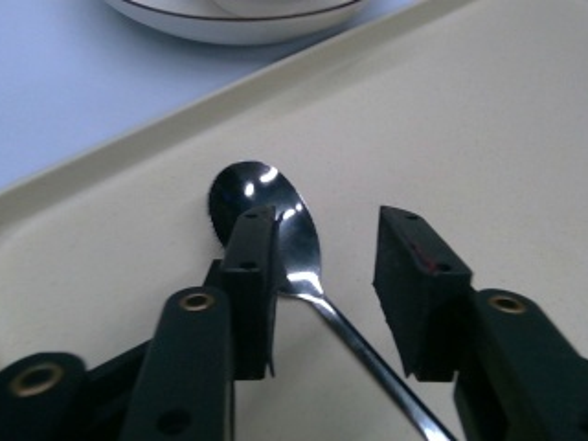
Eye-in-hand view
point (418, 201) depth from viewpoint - 6.4 inches.
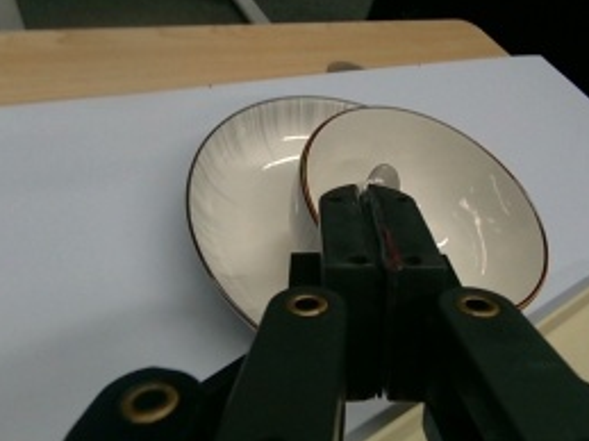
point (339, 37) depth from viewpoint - 18.1 inches.
